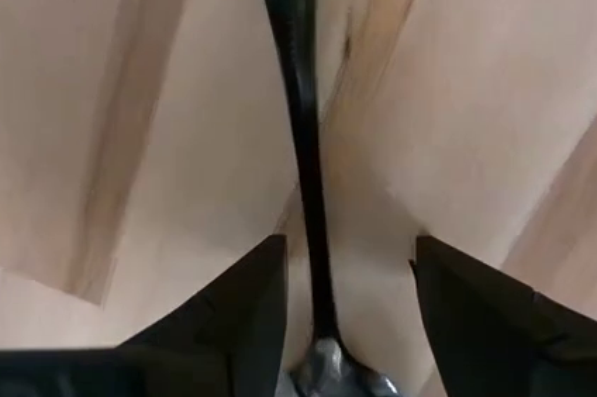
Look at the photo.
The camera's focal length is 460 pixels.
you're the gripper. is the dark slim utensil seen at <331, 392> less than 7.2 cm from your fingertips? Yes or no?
Yes

